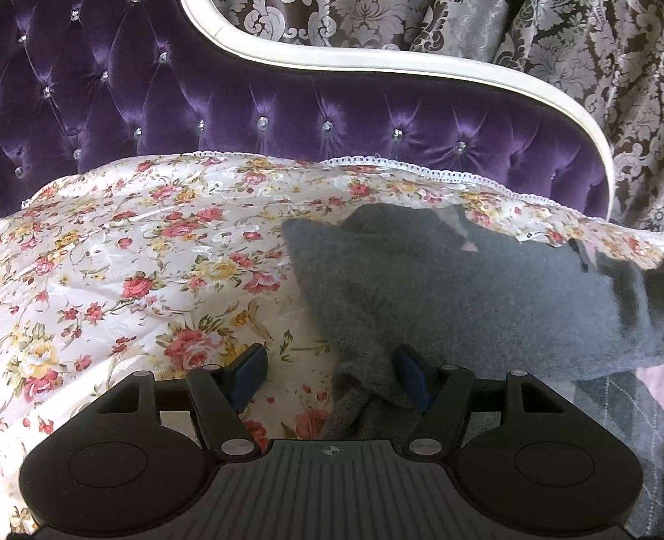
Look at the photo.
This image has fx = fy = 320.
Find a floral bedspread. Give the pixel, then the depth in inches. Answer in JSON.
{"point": [121, 272], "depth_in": 7.0}
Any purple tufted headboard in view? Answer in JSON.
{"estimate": true}
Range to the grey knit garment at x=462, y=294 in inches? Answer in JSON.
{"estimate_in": 7.4}
